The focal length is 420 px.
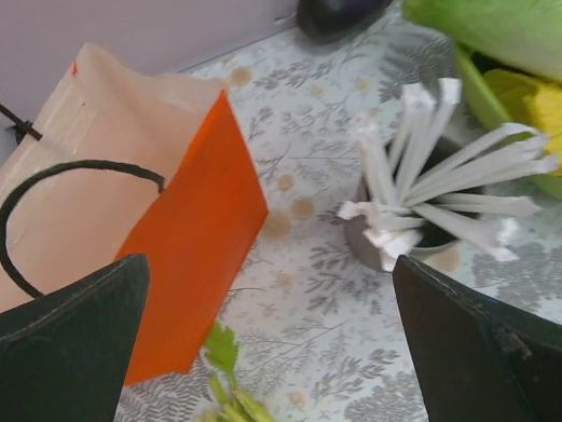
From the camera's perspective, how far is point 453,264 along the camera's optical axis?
489 mm

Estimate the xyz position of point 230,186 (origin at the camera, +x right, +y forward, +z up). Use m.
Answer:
(-0.041, 0.345, 0.020)

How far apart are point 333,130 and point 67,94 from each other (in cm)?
33.4

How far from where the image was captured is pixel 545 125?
0.394 metres

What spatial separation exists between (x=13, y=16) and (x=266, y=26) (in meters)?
0.302

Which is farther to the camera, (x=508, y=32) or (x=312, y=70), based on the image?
(x=312, y=70)

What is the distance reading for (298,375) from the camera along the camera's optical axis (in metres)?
0.469

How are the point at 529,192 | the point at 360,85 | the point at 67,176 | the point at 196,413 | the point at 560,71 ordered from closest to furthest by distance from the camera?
the point at 67,176 < the point at 560,71 < the point at 196,413 < the point at 529,192 < the point at 360,85

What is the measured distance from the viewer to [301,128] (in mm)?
546

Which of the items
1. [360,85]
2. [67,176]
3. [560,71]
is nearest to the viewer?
[67,176]

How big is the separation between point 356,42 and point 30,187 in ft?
1.469

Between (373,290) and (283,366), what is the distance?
0.134 m

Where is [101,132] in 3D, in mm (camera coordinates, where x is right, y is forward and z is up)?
(-139, 325, 61)

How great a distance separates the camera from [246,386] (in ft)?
1.539

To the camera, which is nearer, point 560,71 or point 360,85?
point 560,71

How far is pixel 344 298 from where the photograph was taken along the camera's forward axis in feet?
1.599

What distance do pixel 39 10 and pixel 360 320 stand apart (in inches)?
18.86

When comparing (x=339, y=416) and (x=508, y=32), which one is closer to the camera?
(x=508, y=32)

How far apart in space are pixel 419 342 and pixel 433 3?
1.366ft

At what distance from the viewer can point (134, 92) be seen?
1.015 feet

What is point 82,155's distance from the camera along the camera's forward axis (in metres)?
0.319

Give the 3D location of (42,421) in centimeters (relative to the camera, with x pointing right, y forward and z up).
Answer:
(-4.7, 8.2, -4.2)

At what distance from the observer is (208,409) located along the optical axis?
0.464 metres
